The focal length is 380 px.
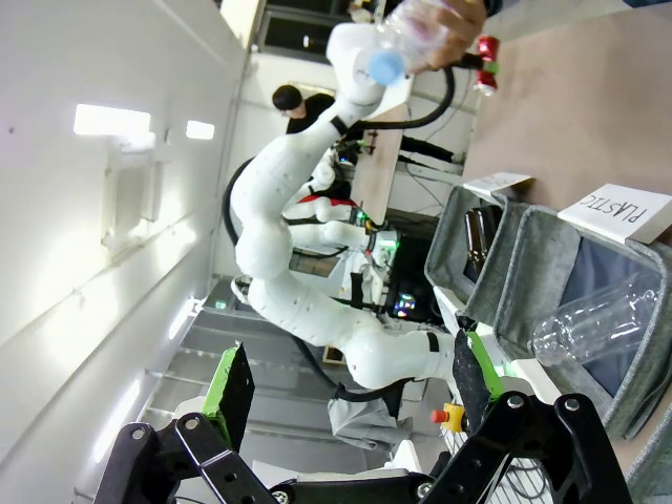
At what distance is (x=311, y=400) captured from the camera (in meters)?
4.026

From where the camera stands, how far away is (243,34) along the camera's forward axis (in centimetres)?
458.1

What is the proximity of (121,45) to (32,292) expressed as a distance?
1.673m

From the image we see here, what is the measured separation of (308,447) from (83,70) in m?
3.553

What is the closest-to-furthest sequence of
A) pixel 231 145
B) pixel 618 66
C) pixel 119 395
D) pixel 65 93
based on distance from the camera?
pixel 618 66 < pixel 65 93 < pixel 119 395 < pixel 231 145

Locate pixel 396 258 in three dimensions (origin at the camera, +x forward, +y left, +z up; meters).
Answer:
(2.016, -0.318, 0.004)

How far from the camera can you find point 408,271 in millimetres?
2097

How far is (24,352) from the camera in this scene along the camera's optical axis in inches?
59.04

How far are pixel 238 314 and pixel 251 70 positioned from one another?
11.575ft

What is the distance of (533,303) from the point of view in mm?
542

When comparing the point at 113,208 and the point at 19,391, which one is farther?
the point at 113,208

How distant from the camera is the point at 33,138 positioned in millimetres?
1419

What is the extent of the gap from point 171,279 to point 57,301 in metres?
2.094

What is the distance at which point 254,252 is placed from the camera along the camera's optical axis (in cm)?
72.1

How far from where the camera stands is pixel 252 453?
314.2 cm

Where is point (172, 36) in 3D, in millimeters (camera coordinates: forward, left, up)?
(2694, 1402, 1915)

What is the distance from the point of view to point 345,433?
7.828ft

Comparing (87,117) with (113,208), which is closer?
(87,117)

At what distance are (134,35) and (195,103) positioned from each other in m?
1.552

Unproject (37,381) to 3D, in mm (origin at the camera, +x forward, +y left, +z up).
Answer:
(1596, 1666, -680)

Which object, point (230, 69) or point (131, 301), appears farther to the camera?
point (230, 69)

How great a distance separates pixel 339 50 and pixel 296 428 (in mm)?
3535

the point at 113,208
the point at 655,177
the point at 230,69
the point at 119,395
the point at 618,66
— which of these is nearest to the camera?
the point at 655,177
